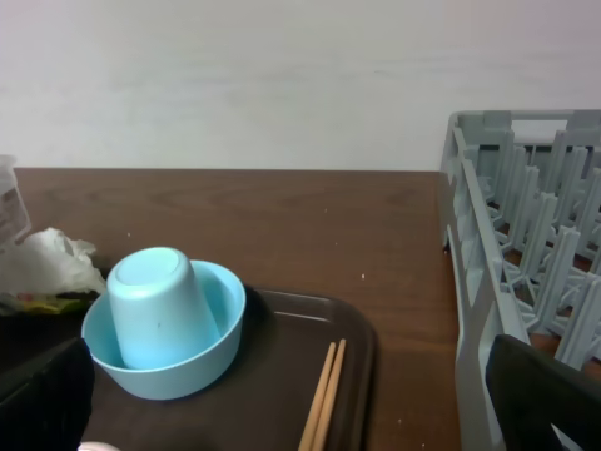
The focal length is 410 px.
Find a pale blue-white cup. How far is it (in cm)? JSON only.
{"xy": [165, 327], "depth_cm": 26.6}
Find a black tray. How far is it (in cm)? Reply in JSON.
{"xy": [243, 414], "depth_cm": 27.4}
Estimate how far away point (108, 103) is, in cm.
64.7
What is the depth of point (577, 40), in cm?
47.7
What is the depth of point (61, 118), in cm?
68.0
